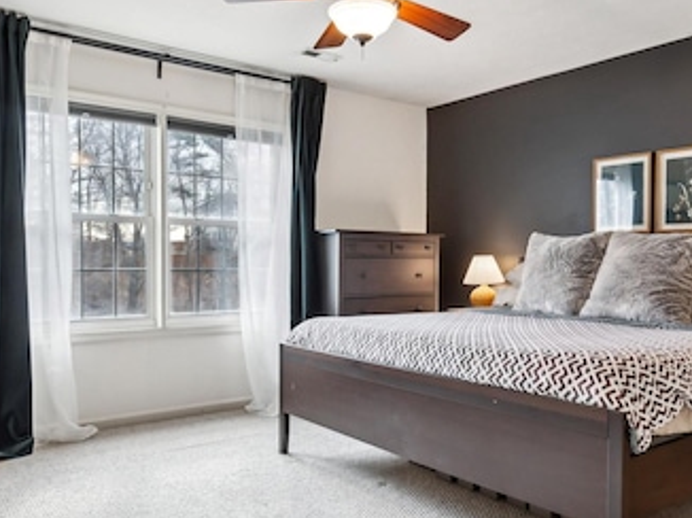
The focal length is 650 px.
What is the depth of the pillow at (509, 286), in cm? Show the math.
Edges: (519, 260), (504, 306)
Real size ~ 33.5 cm
Size in the image = sqrt((519 - 504)**2 + (306 - 260)**2) = 48 px
Distance = focal length * real size / size in the image = 650 * 33.5 / 48 = 453.6 cm
